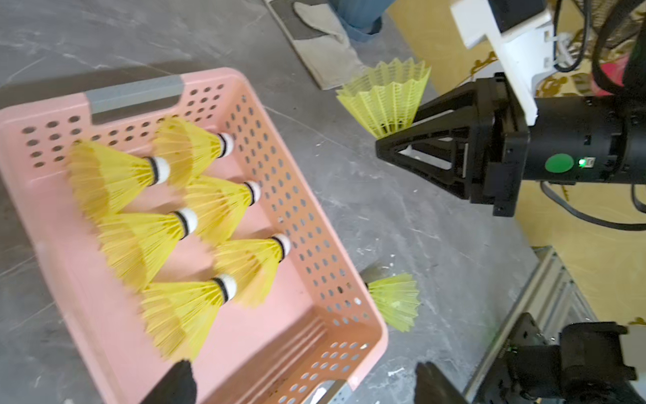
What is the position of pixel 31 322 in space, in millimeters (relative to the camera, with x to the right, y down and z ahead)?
(-222, 86, 240)

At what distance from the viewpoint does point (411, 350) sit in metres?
0.437

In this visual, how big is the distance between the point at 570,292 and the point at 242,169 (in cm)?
69.5

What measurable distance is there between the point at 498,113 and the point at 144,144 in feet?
1.007

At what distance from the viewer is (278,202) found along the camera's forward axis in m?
0.362

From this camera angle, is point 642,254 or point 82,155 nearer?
point 82,155

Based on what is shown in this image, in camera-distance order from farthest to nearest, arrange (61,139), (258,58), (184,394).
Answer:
(258,58) → (61,139) → (184,394)

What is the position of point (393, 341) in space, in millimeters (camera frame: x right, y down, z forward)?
(85, 160, 425)

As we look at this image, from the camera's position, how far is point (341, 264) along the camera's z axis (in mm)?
330

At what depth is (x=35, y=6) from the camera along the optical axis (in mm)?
318

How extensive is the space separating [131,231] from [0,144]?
9.8 centimetres

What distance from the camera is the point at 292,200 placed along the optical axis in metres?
0.346

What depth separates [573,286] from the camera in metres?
0.721

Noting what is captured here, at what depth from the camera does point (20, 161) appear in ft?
0.788

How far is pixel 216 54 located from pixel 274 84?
0.283ft

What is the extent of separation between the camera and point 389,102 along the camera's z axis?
24.9cm

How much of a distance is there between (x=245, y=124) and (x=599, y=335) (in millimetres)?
474

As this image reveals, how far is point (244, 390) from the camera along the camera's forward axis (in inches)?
12.29

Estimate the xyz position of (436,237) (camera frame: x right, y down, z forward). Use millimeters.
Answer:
(176, 52, 544)

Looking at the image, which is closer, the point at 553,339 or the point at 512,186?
the point at 512,186

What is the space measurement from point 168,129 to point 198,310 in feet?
0.534

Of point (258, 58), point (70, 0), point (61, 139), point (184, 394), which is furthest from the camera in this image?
point (258, 58)
